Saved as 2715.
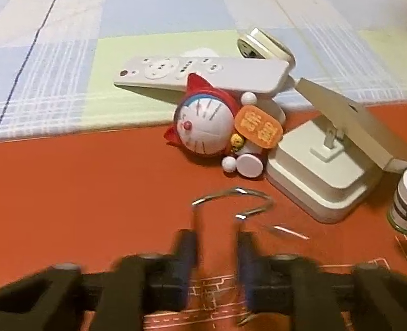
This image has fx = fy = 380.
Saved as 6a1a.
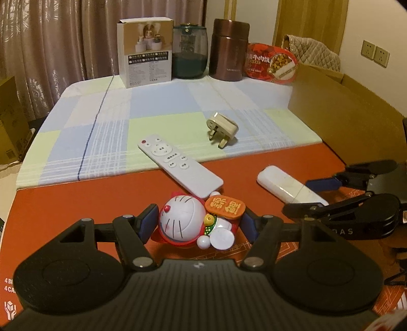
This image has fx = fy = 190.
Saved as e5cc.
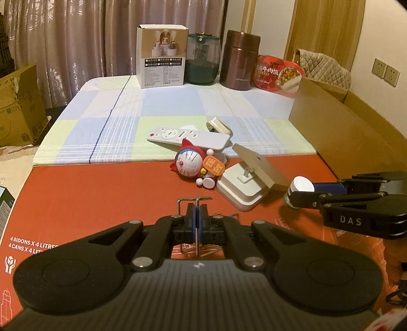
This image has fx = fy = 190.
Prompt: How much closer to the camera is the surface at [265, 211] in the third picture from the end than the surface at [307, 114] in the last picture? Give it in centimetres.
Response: 15.7 cm

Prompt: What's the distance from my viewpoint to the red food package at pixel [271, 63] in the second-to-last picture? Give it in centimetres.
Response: 55.0 cm

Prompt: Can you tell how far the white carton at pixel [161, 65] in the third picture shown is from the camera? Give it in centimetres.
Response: 48.5 cm

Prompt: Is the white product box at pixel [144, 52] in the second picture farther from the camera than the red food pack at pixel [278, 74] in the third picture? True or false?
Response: false

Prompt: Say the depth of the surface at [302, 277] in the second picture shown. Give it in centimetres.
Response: 4.7 cm

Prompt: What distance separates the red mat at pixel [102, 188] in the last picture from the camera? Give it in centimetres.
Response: 24.5 cm

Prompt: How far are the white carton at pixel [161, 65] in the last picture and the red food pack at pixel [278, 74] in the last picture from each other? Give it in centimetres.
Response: 39.9 cm

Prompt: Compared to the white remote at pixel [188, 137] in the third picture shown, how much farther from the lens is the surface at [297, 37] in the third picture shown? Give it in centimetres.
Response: 28.6 cm

